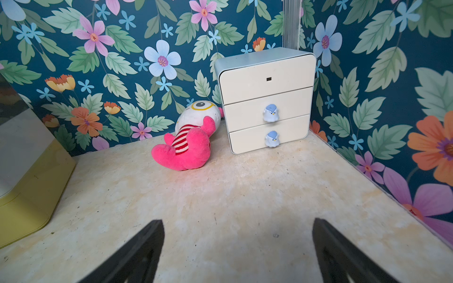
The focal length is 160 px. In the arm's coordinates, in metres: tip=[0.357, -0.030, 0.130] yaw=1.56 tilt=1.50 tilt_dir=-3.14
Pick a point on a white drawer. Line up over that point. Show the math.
White drawer: at (244, 83)
Spot straight below the gripper: below the picture
Offset right in the picture ≈ 0.020 m
Offset up in the picture ≈ 0.229 m
Picture right, in the arm's axes = (cos(yaw), sin(yaw)) = (cos(1.56), sin(1.56)) = (0.011, 1.000)
Picture up, in the arm's axes = (-sin(yaw), cos(yaw)) = (-1.000, 0.011)
Move = offset right * picture right + offset up * picture up = 0.020 * (0.011, 1.000) + 0.229 * (-1.000, 0.011) = (-0.229, 0.023) m
Target = tip + move = (0.357, -0.030) + (-0.229, 0.023) = (0.128, -0.007) m
Distance to move = sqrt((-0.229)^2 + 0.023^2) = 0.230 m
Lined up to begin with (within 0.02 m)? 0.230 >= 0.02, so no
